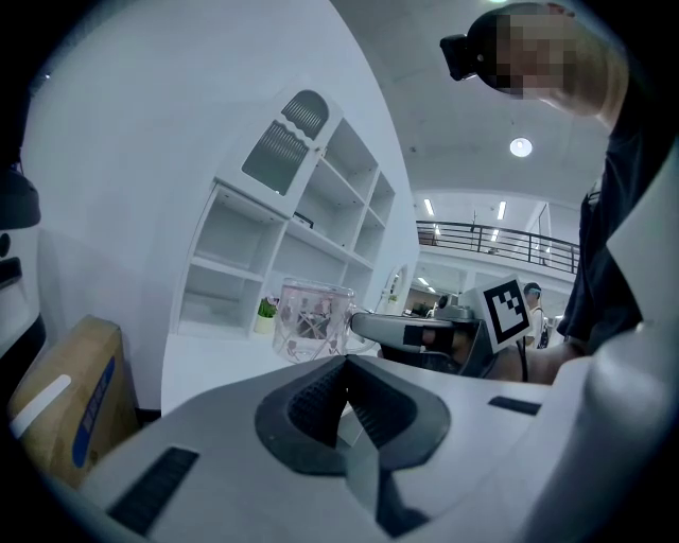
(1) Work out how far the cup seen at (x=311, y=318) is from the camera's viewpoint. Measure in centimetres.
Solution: 15.1 centimetres
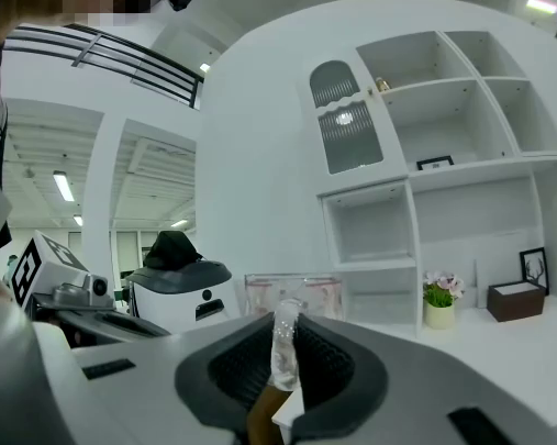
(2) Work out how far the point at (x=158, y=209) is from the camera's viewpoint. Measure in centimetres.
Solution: 417.0 centimetres
